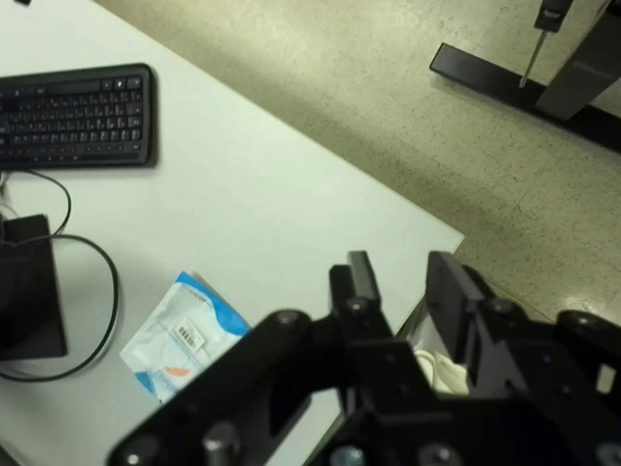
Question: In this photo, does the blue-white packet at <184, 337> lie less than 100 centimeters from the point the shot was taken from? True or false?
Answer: True

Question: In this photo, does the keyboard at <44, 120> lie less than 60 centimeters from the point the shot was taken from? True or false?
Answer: False

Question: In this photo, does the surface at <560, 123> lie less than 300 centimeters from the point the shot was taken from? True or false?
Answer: True

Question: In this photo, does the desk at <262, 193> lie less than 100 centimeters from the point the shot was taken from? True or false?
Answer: True

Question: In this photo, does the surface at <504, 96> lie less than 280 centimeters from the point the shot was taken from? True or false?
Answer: True

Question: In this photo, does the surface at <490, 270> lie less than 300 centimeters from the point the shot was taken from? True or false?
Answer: True

